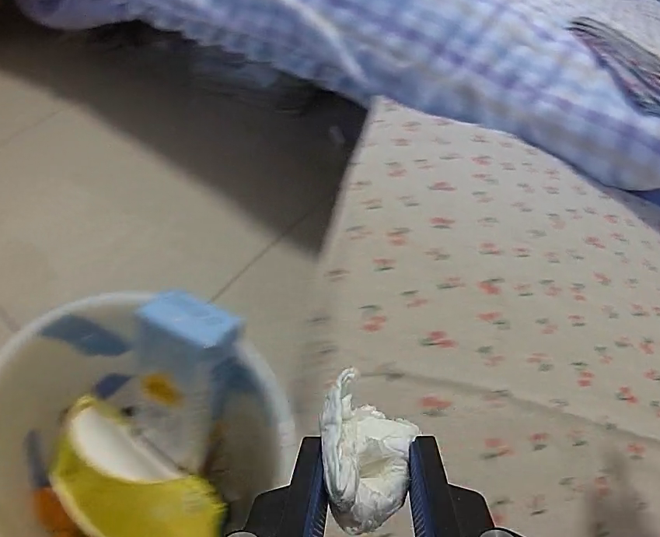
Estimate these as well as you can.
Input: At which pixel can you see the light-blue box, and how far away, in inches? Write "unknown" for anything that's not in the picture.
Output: 188,328, 9 inches
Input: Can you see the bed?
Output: Yes.
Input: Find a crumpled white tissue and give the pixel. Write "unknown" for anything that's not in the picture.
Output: 367,467
